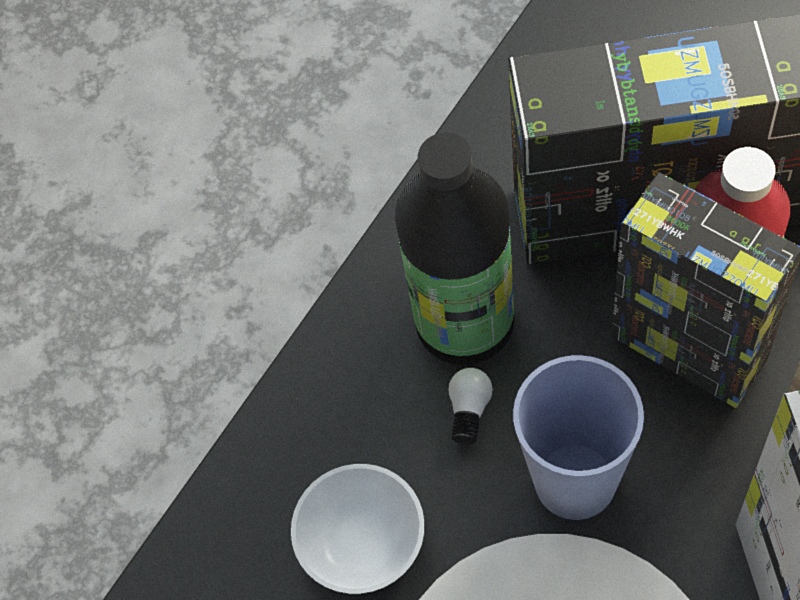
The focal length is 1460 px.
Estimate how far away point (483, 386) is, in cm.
94.5
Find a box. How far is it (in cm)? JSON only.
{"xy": [700, 288], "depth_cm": 84.5}
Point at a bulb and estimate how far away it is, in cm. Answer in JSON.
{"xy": [468, 403], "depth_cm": 94.2}
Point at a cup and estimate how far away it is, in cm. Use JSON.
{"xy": [577, 432], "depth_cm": 92.9}
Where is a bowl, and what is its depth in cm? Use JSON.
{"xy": [357, 528], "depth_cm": 93.3}
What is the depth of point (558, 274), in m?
1.005
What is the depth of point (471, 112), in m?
1.070
